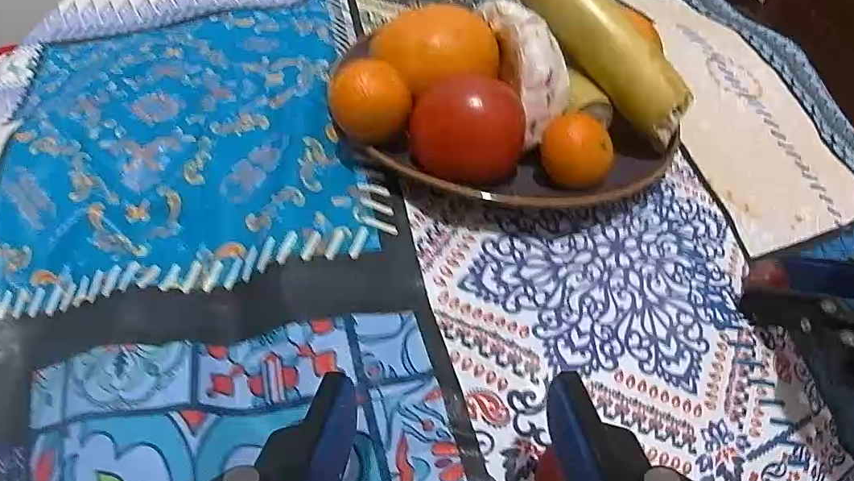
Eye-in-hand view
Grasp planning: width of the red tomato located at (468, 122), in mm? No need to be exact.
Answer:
48 millimeters
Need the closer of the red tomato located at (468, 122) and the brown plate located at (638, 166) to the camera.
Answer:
The red tomato
